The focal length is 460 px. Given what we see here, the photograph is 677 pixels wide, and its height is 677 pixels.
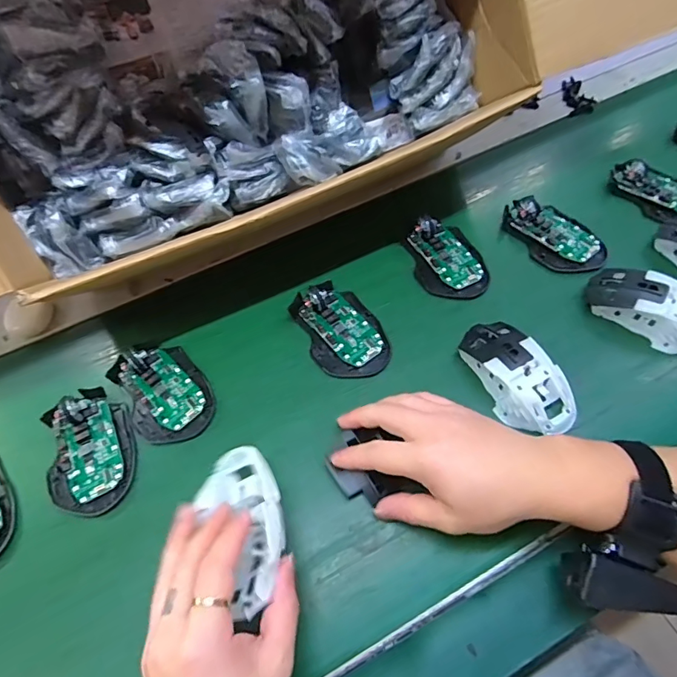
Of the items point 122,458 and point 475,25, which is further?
point 475,25

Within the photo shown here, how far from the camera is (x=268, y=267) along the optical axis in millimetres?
758

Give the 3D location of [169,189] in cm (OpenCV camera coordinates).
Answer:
(-16.3, -14.5, 43.8)

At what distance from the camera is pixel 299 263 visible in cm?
76.8

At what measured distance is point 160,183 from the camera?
1.438 ft

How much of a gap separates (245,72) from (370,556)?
0.427 meters

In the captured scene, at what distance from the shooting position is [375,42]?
47.9 centimetres

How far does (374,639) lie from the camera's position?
1.086 feet

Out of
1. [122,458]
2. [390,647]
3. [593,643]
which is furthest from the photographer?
[593,643]

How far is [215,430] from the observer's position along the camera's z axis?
16.36 inches

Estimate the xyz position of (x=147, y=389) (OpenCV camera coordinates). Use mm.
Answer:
(-180, 46, 433)

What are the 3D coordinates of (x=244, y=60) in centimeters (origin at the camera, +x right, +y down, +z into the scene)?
(-8.6, -25.5, 41.1)

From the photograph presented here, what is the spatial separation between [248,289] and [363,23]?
0.418 m

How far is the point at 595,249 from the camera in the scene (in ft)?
1.567

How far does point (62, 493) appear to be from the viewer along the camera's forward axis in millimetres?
391

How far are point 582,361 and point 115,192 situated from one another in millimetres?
487

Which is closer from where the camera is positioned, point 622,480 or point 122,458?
point 622,480

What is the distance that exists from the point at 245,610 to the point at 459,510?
0.501 feet

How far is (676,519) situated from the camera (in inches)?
11.23

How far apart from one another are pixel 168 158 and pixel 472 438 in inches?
14.40

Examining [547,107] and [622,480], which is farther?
[547,107]

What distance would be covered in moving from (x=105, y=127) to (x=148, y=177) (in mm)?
54

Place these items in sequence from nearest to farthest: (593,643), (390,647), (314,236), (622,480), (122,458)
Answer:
(622,480)
(390,647)
(122,458)
(593,643)
(314,236)
